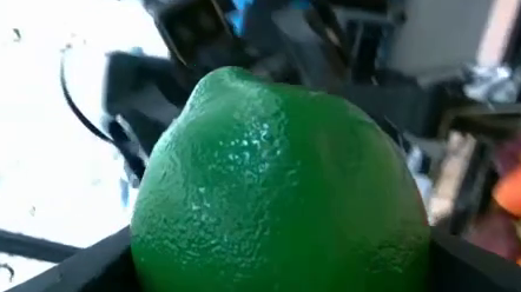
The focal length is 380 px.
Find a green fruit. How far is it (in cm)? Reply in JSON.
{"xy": [282, 230], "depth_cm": 6.8}
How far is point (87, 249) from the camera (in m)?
0.082
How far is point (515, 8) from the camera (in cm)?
57.5
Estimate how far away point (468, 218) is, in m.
0.583
